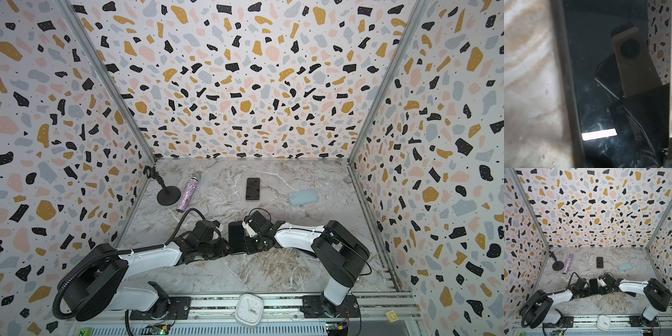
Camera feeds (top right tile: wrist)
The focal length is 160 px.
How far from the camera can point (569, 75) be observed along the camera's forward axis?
3.19 inches

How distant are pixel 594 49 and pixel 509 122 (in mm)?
53

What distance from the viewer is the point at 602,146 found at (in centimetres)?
9.3

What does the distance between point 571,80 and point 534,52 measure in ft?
0.068

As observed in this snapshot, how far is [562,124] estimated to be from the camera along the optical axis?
8.4 centimetres

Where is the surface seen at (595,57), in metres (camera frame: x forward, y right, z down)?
(0.088, 0.004, -0.013)

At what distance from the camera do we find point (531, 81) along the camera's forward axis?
7.4 cm

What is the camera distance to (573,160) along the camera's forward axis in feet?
0.294

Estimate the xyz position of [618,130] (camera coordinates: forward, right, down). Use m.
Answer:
(0.098, 0.020, 0.029)

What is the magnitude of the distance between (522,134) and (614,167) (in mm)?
60

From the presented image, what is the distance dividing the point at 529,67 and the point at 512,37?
0.041 ft

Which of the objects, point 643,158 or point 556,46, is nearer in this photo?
point 556,46

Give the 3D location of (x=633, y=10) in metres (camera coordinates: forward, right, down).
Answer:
(0.101, 0.029, -0.043)

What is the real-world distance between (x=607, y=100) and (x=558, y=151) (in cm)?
3.8

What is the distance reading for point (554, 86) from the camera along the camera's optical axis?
80 mm

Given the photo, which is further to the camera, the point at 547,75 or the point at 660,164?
the point at 660,164

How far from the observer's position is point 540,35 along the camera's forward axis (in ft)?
0.243

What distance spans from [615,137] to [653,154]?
0.042 metres

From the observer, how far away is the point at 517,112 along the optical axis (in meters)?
0.072

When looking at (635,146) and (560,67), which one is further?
(635,146)

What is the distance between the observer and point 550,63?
0.255 feet
